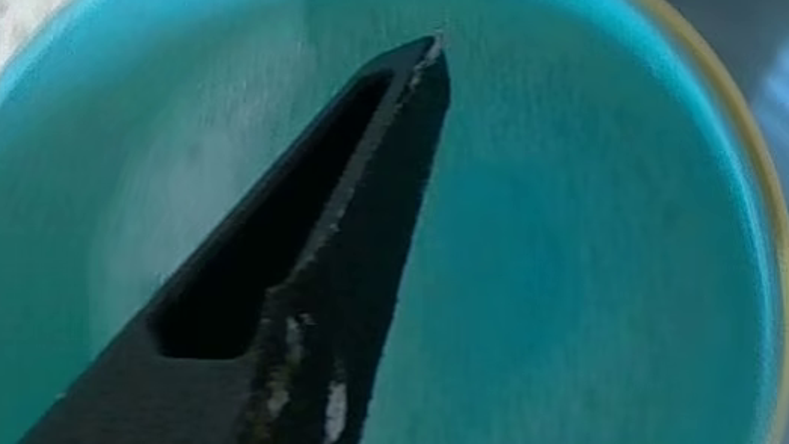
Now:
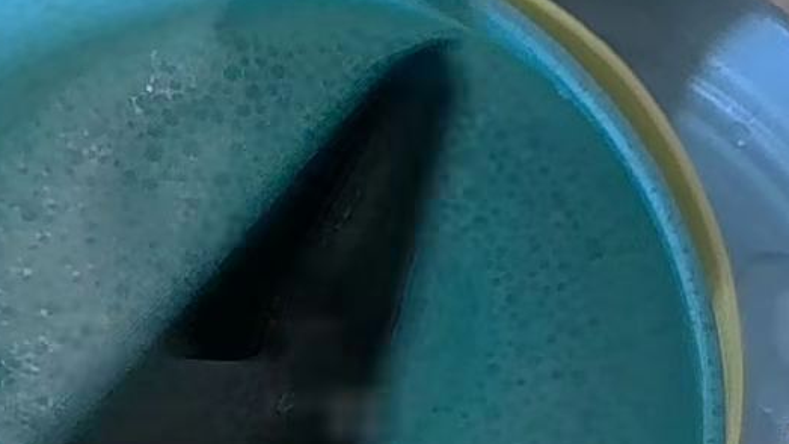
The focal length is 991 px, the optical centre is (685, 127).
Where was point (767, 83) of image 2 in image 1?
out of view
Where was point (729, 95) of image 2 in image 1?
out of view
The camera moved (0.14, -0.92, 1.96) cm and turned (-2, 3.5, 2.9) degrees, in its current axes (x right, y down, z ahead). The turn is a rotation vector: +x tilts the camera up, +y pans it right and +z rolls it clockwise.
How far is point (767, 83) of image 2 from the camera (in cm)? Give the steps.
Match in image 1: out of view, so can't triangulate
Estimated depth ≈ 17.7 cm
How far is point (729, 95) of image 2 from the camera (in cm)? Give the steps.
Match in image 1: out of view, so can't triangulate
Estimated depth ≈ 17.8 cm
